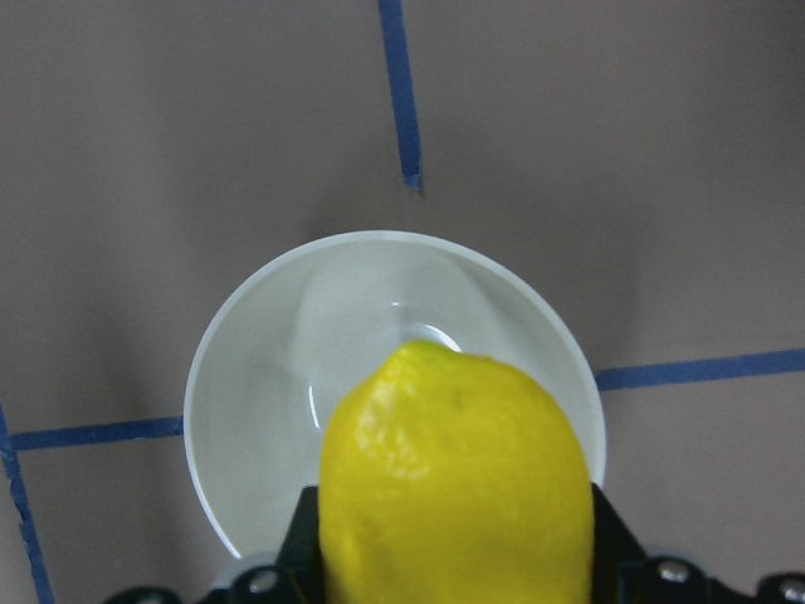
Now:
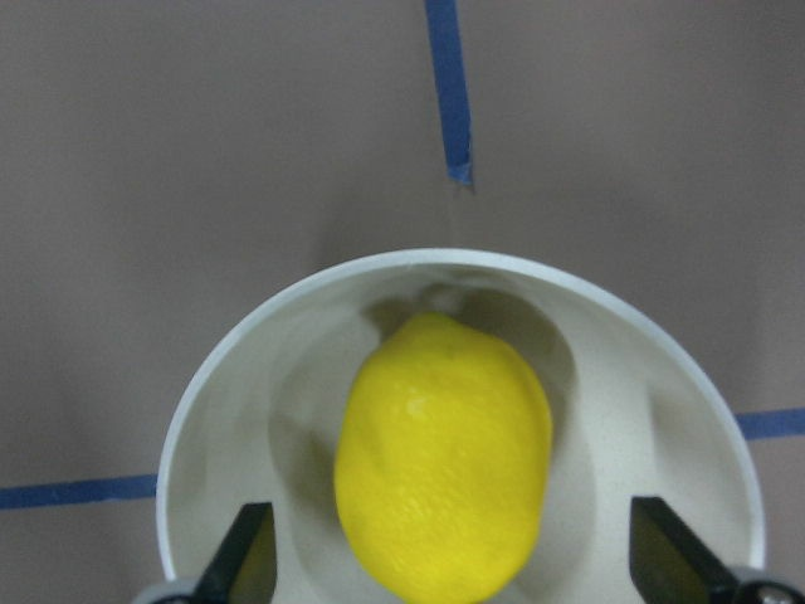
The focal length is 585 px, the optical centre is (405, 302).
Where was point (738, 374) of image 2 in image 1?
[625, 335]
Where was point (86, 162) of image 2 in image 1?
[131, 173]
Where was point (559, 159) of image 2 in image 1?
[486, 171]
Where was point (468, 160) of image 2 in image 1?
[418, 172]
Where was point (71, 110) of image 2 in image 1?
[120, 133]
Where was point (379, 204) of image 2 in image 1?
[352, 205]
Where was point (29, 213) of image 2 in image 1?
[86, 211]
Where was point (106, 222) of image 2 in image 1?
[145, 218]
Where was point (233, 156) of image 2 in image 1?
[243, 169]
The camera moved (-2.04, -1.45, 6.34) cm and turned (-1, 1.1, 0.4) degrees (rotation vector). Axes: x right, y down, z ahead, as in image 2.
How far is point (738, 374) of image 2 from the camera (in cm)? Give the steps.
Same point in image 1: (625, 335)
Lens distortion: small
Without the rotation = (625, 335) rotated by (1, -1.1, -0.4) degrees = (612, 323)
Shift in x = 612 - 738 = -126 px
Pixels from centre = 612 - 405 = 207 px
Depth = (focal length × move right - pixels from centre × move ahead) / shift = (585 × (-2.04) - 207 × 6.34) / (-126) = (-1193.4 - 1312.38) / (-126) = -2505.78 / (-126) = 19.9 cm
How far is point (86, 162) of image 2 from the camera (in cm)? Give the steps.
Same point in image 1: (131, 173)
Lens distortion: small
Without the rotation = (131, 173) rotated by (1, -1.1, -0.4) degrees = (115, 163)
Shift in x = 115 - 86 = 29 px
Pixels from centre = 115 - 405 = -290 px
Depth = (focal length × move right - pixels from centre × move ahead) / shift = (585 × (-2.04) - (-290) × 6.34) / 29 = (-1193.4 - (-1838.6)) / 29 = 645.2 / 29 = 22.2 cm
